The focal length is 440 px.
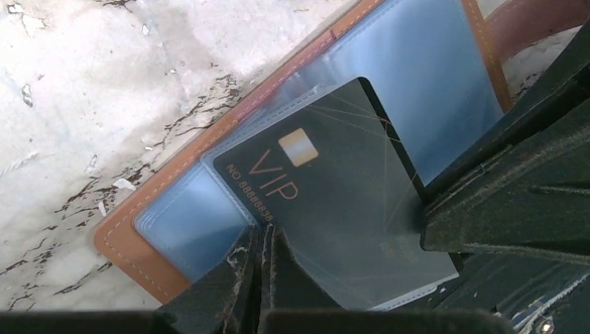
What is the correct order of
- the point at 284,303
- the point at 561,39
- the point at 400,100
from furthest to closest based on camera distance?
the point at 561,39 → the point at 400,100 → the point at 284,303

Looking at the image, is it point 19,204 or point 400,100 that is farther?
point 400,100

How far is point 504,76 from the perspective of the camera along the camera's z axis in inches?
7.55

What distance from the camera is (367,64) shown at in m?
0.156

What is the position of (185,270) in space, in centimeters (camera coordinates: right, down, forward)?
(-3.7, 3.5, 14.4)

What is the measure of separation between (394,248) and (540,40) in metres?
0.118

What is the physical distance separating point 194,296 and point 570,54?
12.5 centimetres

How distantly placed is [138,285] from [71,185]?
0.128ft

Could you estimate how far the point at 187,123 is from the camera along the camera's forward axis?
0.135 m

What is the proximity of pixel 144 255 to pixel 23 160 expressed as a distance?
0.148 feet

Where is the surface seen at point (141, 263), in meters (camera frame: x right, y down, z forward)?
(-0.049, 0.031, 0.138)

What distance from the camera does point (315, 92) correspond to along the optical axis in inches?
5.70

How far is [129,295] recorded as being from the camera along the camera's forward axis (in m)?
0.141

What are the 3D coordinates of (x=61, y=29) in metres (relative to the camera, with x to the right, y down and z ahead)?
(-0.062, -0.036, 0.114)

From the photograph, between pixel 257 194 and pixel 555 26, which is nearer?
pixel 257 194

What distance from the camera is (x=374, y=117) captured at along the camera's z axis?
137mm

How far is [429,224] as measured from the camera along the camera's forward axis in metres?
0.138

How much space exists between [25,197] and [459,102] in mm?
155

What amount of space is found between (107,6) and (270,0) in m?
0.048

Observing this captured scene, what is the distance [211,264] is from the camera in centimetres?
14.7

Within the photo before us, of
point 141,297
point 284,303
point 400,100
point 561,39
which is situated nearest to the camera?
point 284,303

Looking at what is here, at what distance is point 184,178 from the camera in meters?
0.138
